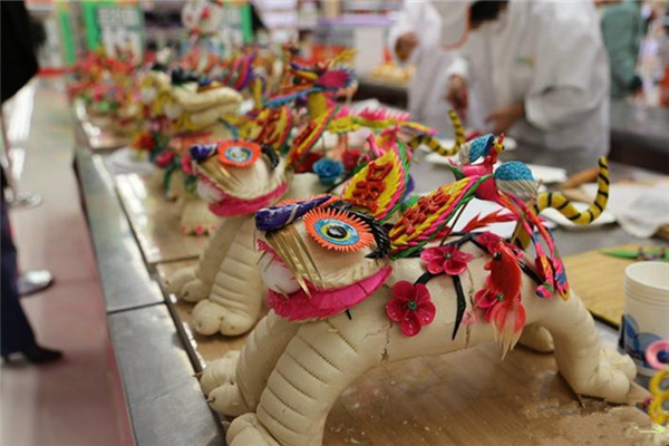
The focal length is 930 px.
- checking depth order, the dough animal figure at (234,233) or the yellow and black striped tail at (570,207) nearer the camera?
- The yellow and black striped tail is closest.
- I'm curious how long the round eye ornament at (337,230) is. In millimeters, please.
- It's 58 mm long.
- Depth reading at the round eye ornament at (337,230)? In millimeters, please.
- I'd say 735 mm.
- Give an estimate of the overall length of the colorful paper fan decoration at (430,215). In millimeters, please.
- I'd put the colorful paper fan decoration at (430,215) at 99 mm.
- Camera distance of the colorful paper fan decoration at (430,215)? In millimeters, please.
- Depth: 767 mm.
